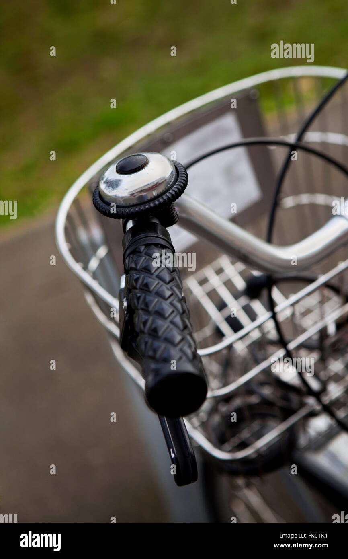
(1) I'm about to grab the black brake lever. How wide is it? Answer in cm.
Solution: 1.3
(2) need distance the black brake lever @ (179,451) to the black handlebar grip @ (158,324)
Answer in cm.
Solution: 7.8
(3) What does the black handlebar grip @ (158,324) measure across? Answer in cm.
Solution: 3.6
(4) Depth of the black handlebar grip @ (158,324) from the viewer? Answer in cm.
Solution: 44.1
